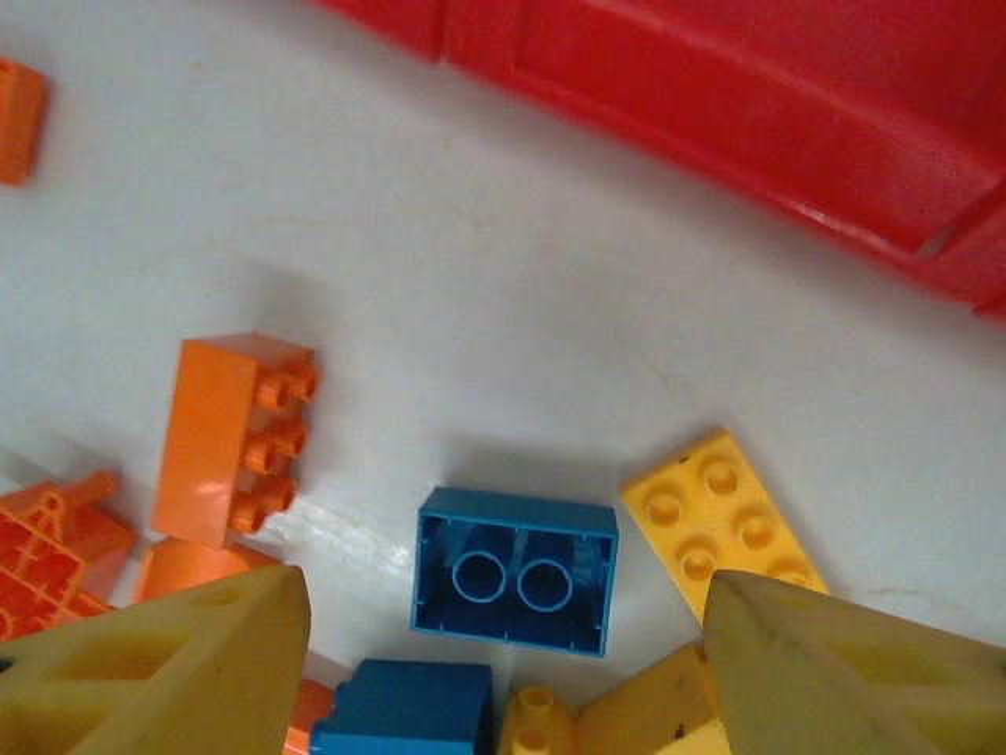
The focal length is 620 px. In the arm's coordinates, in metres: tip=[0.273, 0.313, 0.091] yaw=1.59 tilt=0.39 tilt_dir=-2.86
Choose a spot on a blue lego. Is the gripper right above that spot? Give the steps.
Blue lego: pixel (514, 570)
Going straight down, the gripper lands at: (535, 477)
Offset right in the image: about -0.004 m
Offset up in the image: about -0.021 m
Image right, in the arm's axes = (cos(yaw), sin(yaw)) = (cos(1.59), sin(1.59)) = (-0.019, 1.000)
Image up, in the arm's axes = (-sin(yaw), cos(yaw)) = (-1.000, -0.019)
Move = offset right * image right + offset up * image up = -0.004 * (-0.019, 1.000) + (-0.021) * (-1.000, -0.019) = (0.021, -0.004) m
Target = tip + move = (0.273, 0.313) + (0.021, -0.004) = (0.294, 0.309) m
Length of the move = sqrt(0.021^2 + (-0.004)^2) = 0.021 m
Lined up (within 0.02 m)? 0.021 >= 0.02, so no
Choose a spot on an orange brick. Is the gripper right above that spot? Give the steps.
Orange brick: pixel (242, 386)
Going straight down, the gripper lands at: (535, 477)
Offset right in the image: about -0.066 m
Offset up in the image: about 0.026 m
Image right, in the arm's axes = (cos(yaw), sin(yaw)) = (cos(1.59), sin(1.59)) = (-0.019, 1.000)
Image up, in the arm's axes = (-sin(yaw), cos(yaw)) = (-1.000, -0.019)
Move = offset right * image right + offset up * image up = -0.066 * (-0.019, 1.000) + 0.026 * (-1.000, -0.019) = (-0.025, -0.066) m
Target = tip + move = (0.273, 0.313) + (-0.025, -0.066) = (0.248, 0.247) m
Length of the move = sqrt((-0.025)^2 + (-0.066)^2) = 0.071 m
Lined up (within 0.02 m)? 0.071 >= 0.02, so no
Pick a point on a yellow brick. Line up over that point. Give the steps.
Yellow brick: pixel (703, 510)
Going straight down, the gripper lands at: (535, 477)
Offset right in the image: about 0.042 m
Offset up in the image: about -0.005 m
Image right, in the arm's axes = (cos(yaw), sin(yaw)) = (cos(1.59), sin(1.59)) = (-0.019, 1.000)
Image up, in the arm's axes = (-sin(yaw), cos(yaw)) = (-1.000, -0.019)
Move = offset right * image right + offset up * image up = 0.042 * (-0.019, 1.000) + (-0.005) * (-1.000, -0.019) = (0.004, 0.042) m
Target = tip + move = (0.273, 0.313) + (0.004, 0.042) = (0.277, 0.355) m
Length of the move = sqrt(0.004^2 + 0.042^2) = 0.042 m
Lined up already (within 0.02 m)? 0.042 >= 0.02, so no
